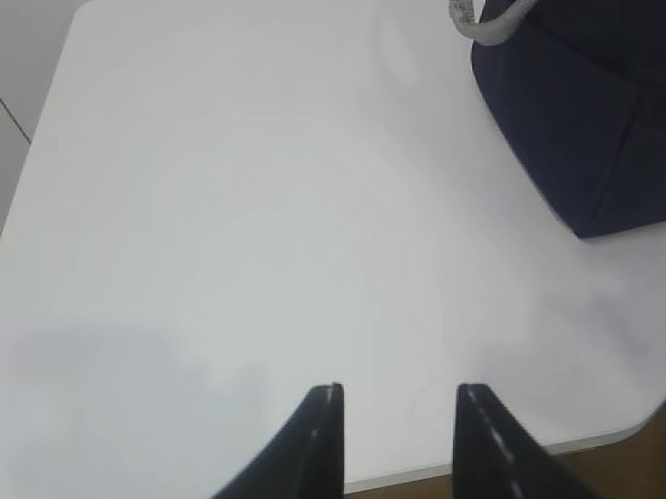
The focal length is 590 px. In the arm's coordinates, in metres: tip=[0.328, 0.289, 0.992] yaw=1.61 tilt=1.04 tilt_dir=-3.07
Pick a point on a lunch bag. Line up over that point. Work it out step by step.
Lunch bag: pixel (606, 109)
Spot straight below the gripper: below the image
Error right in the image ≈ 0.111 m
Error up in the image ≈ 0.224 m
Image right, in the arm's axes = (cos(yaw), sin(yaw)) = (cos(1.61), sin(1.61)) = (-0.039, 0.999)
Image up, in the arm's axes = (-sin(yaw), cos(yaw)) = (-0.999, -0.039)
Move = error right × image right + error up × image up = 0.111 × (-0.039, 0.999) + 0.224 × (-0.999, -0.039) = (-0.228, 0.102) m
New position = tip + move = (0.328, 0.289) + (-0.228, 0.102) = (0.100, 0.391) m
Length of the move = √((-0.228)² + 0.102²) = 0.250 m
Lined up before the move (within 0.02 m)? 0.250 ≥ 0.02, so no
